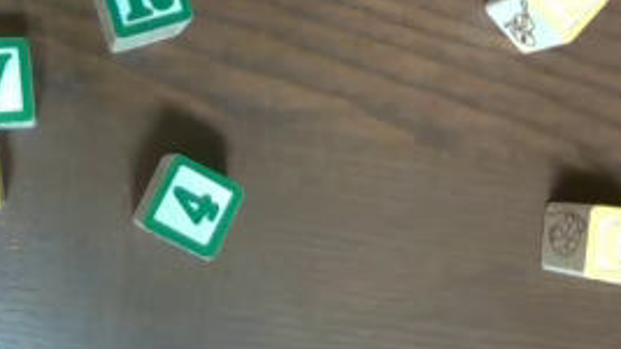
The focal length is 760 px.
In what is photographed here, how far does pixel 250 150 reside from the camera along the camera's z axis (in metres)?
0.314

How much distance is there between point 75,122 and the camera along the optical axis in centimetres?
29.1

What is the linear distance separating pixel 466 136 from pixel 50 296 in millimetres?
191

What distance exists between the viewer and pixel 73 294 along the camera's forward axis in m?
0.290

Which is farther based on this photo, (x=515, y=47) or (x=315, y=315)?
(x=515, y=47)

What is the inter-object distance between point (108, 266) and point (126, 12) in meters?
0.100

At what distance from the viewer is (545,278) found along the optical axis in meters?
0.360

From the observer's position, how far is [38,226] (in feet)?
0.938

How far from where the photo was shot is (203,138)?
0.308 metres

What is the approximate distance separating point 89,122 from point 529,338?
0.712 feet

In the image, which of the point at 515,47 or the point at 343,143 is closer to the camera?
the point at 343,143

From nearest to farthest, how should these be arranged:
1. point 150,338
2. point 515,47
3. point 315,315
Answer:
point 150,338 < point 315,315 < point 515,47

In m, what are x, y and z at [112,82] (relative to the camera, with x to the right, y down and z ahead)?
(-0.080, -0.037, 0.296)

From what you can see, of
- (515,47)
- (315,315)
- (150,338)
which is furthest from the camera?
(515,47)

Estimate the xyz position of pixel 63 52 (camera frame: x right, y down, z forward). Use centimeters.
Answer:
(-9.8, -4.9, 28.9)

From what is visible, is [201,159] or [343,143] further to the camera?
[343,143]

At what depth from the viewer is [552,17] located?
326 mm

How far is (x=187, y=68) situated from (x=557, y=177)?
6.92 inches

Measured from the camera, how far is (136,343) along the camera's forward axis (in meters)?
0.299

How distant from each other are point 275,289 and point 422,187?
0.258ft

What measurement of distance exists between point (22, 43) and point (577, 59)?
248 millimetres

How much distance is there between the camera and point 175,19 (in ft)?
0.896

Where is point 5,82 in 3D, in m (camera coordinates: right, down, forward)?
(-0.107, -0.032, 0.253)
